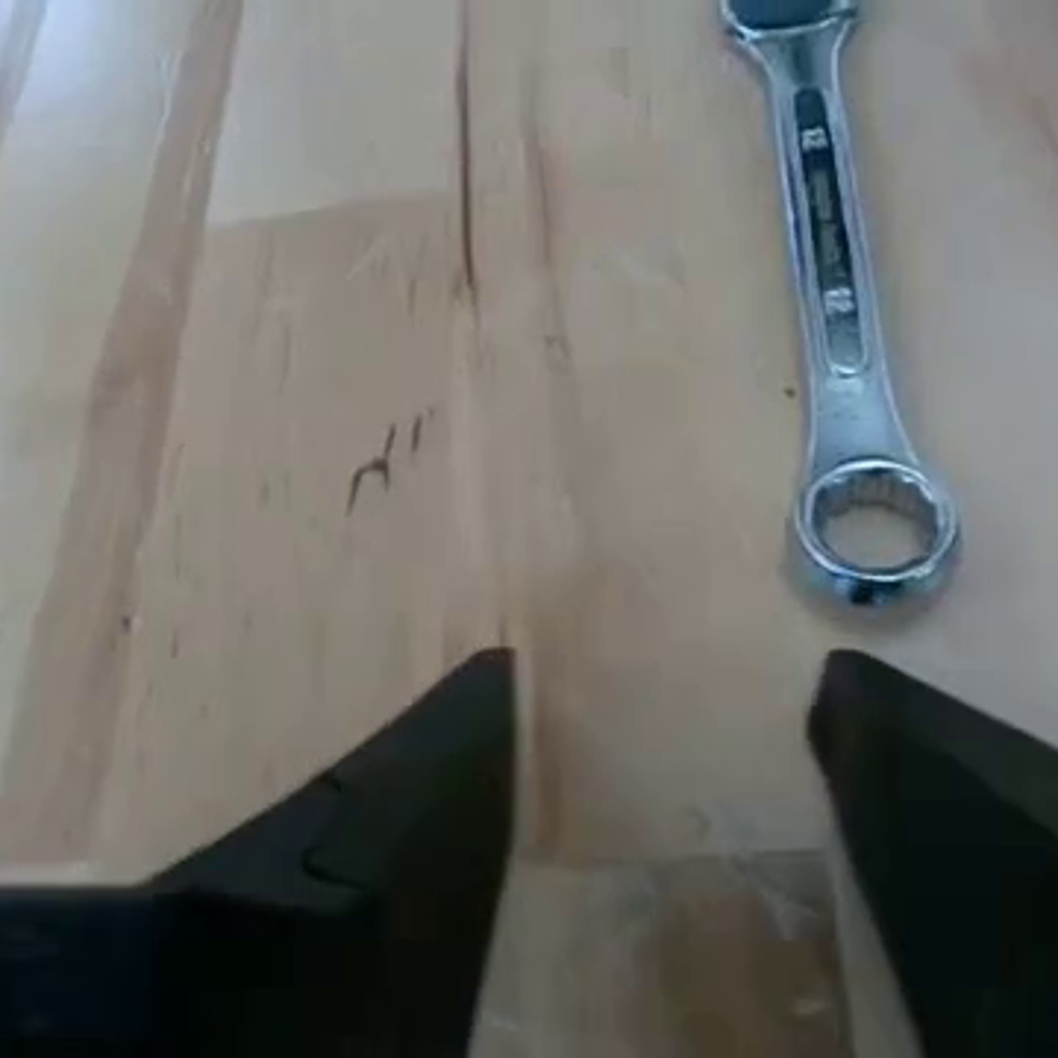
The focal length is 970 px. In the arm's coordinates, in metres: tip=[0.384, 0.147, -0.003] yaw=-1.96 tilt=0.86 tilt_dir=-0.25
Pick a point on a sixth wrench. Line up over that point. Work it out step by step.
Sixth wrench: pixel (865, 471)
Where the gripper would land: (683, 712)
Error right in the image ≈ 0.024 m
Error up in the image ≈ 0.028 m
Image right, in the arm's axes = (cos(yaw), sin(yaw)) = (cos(-1.96), sin(-1.96)) = (-0.379, -0.925)
Image up, in the arm's axes = (-sin(yaw), cos(yaw)) = (0.925, -0.379)
Move = error right × image right + error up × image up = 0.024 × (-0.379, -0.925) + 0.028 × (0.925, -0.379) = (0.017, -0.033) m
New position = tip + move = (0.384, 0.147) + (0.017, -0.033) = (0.401, 0.114) m
Length of the move = √(0.017² + (-0.033)²) = 0.037 m
Already lined up (within 0.02 m)? 0.037 ≥ 0.02, so no
